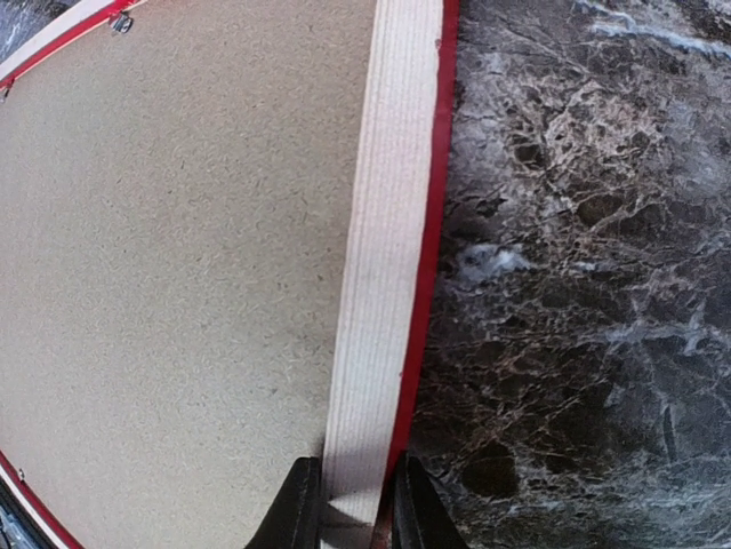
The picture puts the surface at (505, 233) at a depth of 3.4 in.
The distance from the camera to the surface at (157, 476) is 5.0 in.
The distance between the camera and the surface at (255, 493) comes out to 4.4 in.
